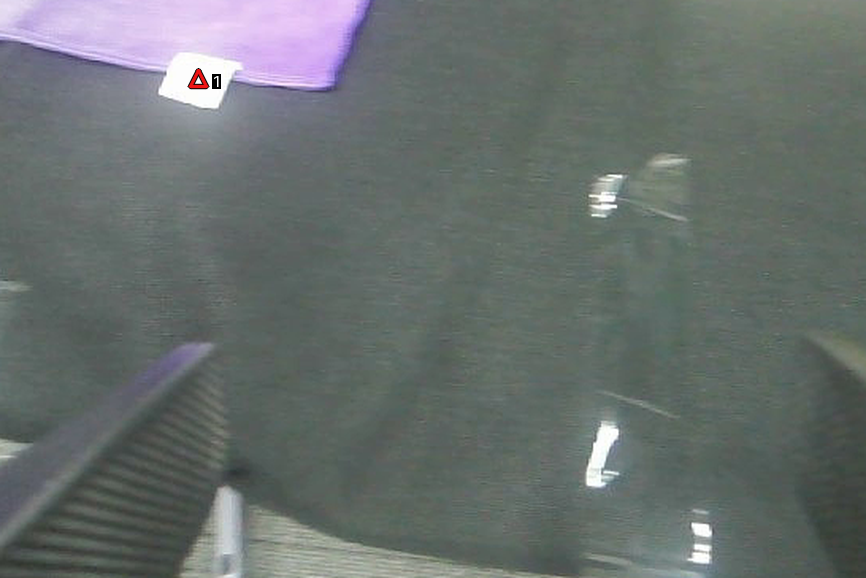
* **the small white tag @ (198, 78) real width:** 0.035 m
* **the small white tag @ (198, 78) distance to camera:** 0.419 m
